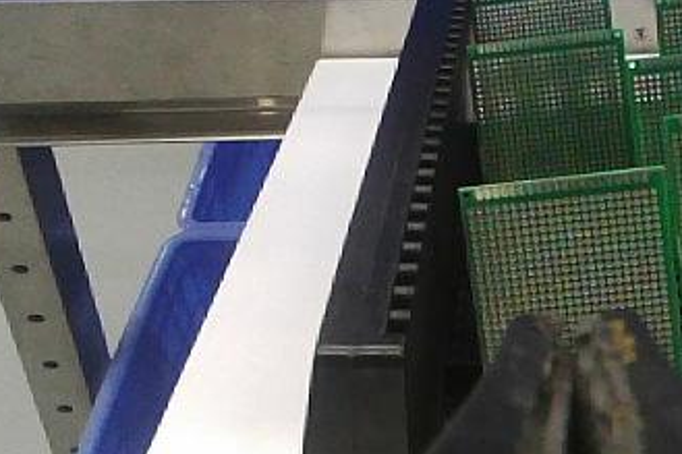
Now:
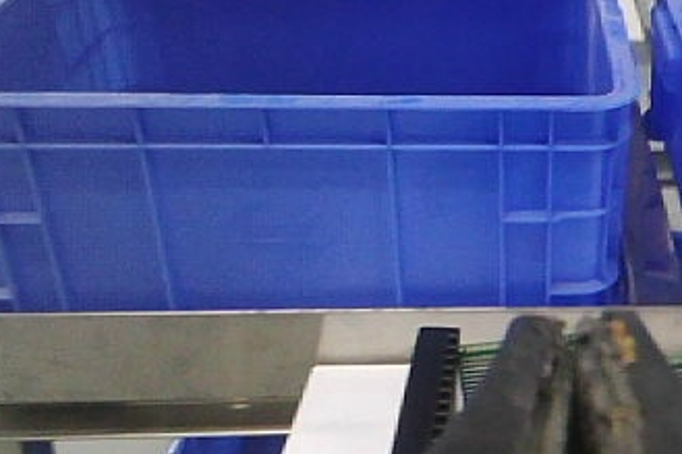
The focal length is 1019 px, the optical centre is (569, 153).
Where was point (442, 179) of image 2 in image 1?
out of view
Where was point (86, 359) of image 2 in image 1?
[71, 53]
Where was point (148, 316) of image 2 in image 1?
[133, 2]
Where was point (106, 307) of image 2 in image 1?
out of view
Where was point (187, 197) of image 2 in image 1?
out of view
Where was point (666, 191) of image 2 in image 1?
out of view
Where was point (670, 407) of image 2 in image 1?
on the gripper
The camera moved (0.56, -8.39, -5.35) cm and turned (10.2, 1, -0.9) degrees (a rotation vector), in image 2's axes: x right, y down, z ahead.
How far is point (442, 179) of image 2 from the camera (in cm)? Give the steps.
Same point in image 1: out of view, so can't triangulate
Depth by eye: about 59.5 cm
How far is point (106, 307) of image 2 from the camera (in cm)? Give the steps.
Same point in image 1: out of view, so can't triangulate
Depth by eye: about 62.9 cm
